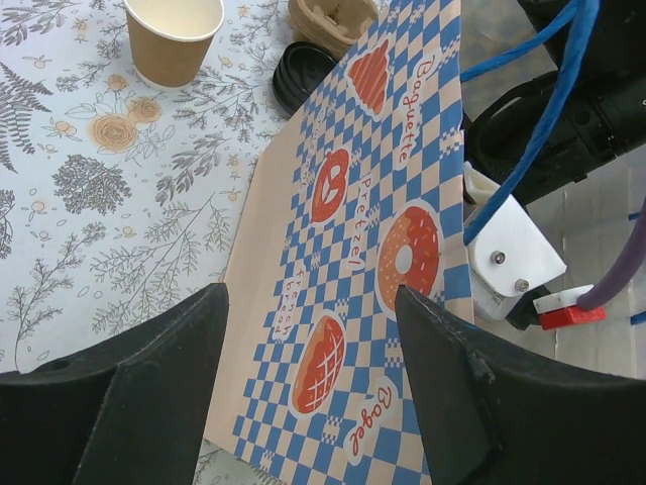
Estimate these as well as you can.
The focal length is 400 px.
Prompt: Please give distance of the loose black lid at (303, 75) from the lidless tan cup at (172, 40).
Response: 17.0 centimeters.

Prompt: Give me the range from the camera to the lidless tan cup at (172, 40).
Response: 33.9 centimeters.

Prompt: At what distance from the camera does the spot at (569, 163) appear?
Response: 20.6 centimeters.

